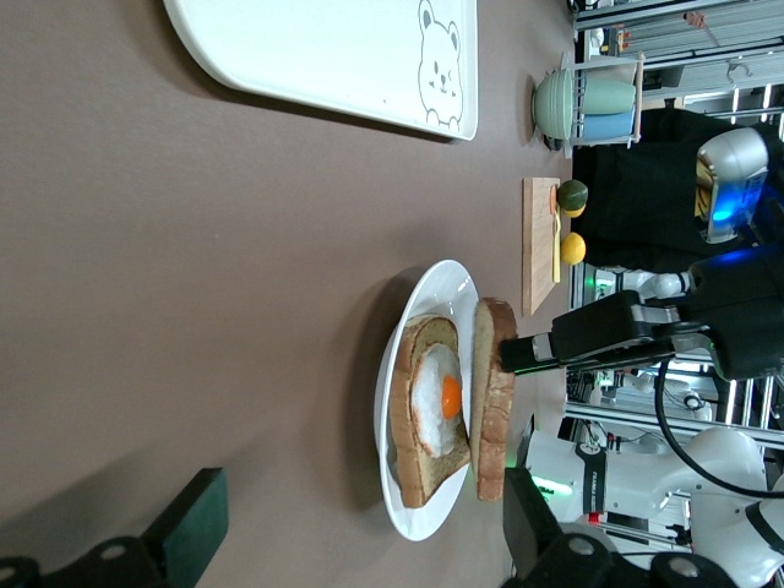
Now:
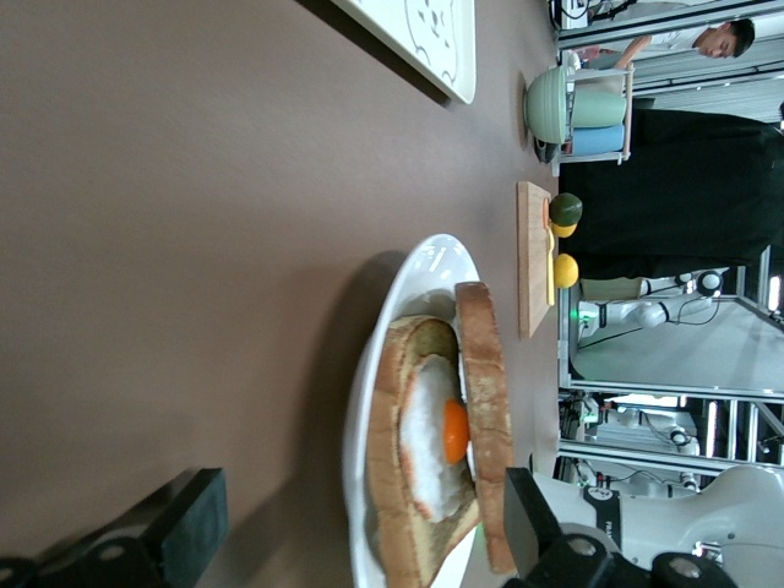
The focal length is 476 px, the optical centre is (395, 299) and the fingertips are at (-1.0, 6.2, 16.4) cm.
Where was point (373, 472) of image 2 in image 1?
[393, 423]
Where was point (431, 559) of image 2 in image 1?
[432, 481]
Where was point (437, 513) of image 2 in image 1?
[437, 451]
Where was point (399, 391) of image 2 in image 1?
[411, 370]
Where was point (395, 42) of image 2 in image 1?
[405, 124]
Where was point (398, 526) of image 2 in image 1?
[410, 458]
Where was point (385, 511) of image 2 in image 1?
[401, 448]
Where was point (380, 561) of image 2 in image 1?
[398, 480]
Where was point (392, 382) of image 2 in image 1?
[406, 365]
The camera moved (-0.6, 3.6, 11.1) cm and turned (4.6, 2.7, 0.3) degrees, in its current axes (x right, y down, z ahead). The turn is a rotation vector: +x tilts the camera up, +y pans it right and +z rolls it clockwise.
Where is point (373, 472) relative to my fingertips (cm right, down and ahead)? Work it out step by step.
Same point in image 1: (393, 423)
Lens distortion: small
With the camera's turn undone = (393, 423) rotated by (-4.6, -2.7, -0.3) degrees = (371, 465)
Shift in y = 465 - 472 = -7 px, too small to triangulate
Depth by eye ≈ 22.6 cm
Right of the camera = (x - centre x) × depth / focal length = (373 - 395) × 22.6 / 476 = -1.0 cm
Down from the camera = (y - centre y) × depth / focal length = (472 - 299) × 22.6 / 476 = 8.2 cm
Offset = (right, down, depth) - fingertips = (-1.0, 8.2, 22.6) - (-1.0, 6.2, 16.4) = (0.0, 2.0, 6.2) cm
If I closed now, would that point be between the fingertips? no
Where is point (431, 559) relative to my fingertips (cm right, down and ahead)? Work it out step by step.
Same point in image 1: (432, 481)
Lens distortion: small
With the camera's turn undone = (432, 481) rotated by (-4.6, -2.7, -0.3) degrees = (411, 526)
Shift in y = 526 - 559 = -33 px
Pixels from centre = 526 - 299 = 227 px
Depth = (focal length × move down - pixels from centre × move ahead) / shift = (476 × 3.6 - 227 × 11.1) / (-33) = (1713.6 - 2519.7) / (-33) = -806.1 / (-33) = 24.4 cm
Right of the camera = (x - centre x) × depth / focal length = (431 - 395) × 24.4 / 476 = 1.8 cm
Down from the camera = (y - centre y) × depth / focal length = (559 - 299) × 24.4 / 476 = 13.3 cm
Offset = (right, down, depth) - fingertips = (1.8, 13.3, 24.4) - (-1.0, 6.2, 16.4) = (2.8, 7.1, 8.0) cm
If I closed now, would that point be between the fingertips? no
